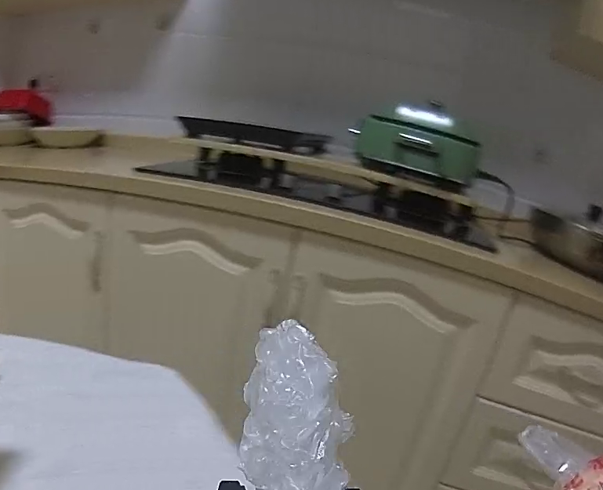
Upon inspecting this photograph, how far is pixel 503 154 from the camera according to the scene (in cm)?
131.4

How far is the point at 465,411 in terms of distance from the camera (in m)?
0.895

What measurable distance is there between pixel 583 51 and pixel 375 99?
608mm

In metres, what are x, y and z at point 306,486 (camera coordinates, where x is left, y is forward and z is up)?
(-0.001, 0.098, -0.052)

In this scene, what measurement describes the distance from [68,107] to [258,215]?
44.40 inches

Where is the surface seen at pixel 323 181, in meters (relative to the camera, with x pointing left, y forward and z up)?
(-0.050, 1.128, 0.147)

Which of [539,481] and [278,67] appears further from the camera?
[278,67]

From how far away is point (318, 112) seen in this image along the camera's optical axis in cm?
141.7

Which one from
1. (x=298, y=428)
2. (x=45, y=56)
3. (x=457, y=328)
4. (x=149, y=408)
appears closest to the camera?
(x=298, y=428)

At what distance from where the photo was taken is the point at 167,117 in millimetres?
1537

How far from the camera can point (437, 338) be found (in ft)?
2.895

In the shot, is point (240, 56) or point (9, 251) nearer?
point (9, 251)

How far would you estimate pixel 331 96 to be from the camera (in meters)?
1.400

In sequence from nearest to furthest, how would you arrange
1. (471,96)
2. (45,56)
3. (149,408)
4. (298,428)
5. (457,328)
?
(298,428), (149,408), (457,328), (471,96), (45,56)

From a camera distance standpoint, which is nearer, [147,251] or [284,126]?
[147,251]

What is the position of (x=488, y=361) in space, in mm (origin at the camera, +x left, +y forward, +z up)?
(-352, 862, -204)

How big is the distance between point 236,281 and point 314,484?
2.890 feet

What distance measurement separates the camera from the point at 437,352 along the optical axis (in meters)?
0.888

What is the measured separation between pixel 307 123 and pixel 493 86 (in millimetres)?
545

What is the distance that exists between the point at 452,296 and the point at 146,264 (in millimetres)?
623

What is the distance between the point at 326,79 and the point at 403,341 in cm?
83.5

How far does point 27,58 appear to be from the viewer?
63.39 inches

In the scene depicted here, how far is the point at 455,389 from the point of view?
0.892 meters
